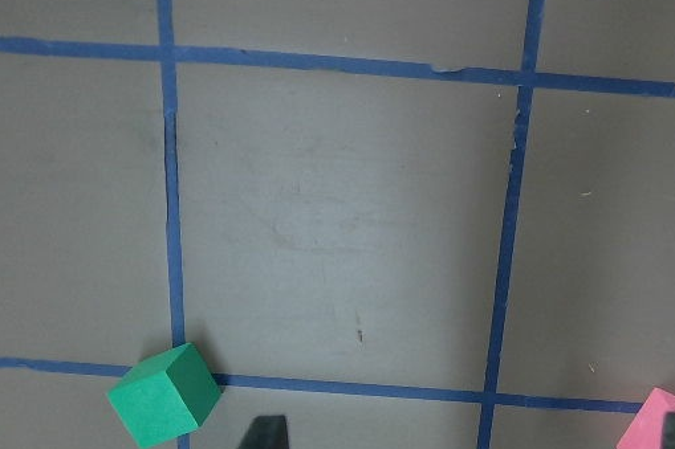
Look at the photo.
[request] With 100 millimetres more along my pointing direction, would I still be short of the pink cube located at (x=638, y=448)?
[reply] yes
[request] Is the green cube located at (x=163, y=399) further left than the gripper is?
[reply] yes
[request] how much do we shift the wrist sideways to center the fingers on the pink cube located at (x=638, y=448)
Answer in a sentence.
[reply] The lateral shift required before the jaws line up with the pink cube located at (x=638, y=448) is 136 millimetres right.
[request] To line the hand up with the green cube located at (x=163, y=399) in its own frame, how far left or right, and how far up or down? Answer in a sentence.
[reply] Aligning the claw with the green cube located at (x=163, y=399) in gripper coordinates takes 201 millimetres left and 102 millimetres down.
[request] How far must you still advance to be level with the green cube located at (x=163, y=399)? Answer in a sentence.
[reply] The along-axis distance from the fingertips to the green cube located at (x=163, y=399) works out to 249 millimetres.
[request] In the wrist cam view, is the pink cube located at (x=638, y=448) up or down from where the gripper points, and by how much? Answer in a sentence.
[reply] In the end effector frame, the vertical misalignment between the approach axis and the pink cube located at (x=638, y=448) is 148 millimetres down.
